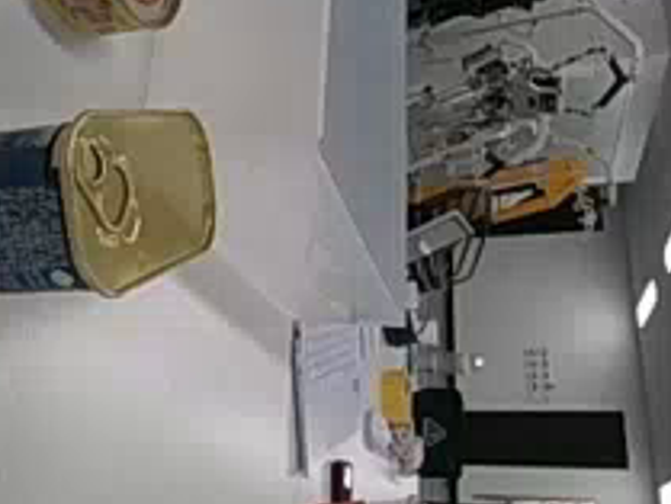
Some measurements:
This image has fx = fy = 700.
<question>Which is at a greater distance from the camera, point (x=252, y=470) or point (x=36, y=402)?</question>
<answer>Point (x=252, y=470) lies farther out.</answer>
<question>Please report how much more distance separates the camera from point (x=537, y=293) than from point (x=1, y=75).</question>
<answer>Something like 747.3 cm.</answer>
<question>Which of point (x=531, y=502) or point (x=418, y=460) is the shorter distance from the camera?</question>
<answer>Point (x=418, y=460).</answer>
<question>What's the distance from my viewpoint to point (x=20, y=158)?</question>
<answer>About 19.4 cm.</answer>
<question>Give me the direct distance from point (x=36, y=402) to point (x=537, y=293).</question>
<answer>Just about 781.6 cm.</answer>
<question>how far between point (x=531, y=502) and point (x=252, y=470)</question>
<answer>769.4 cm or so.</answer>
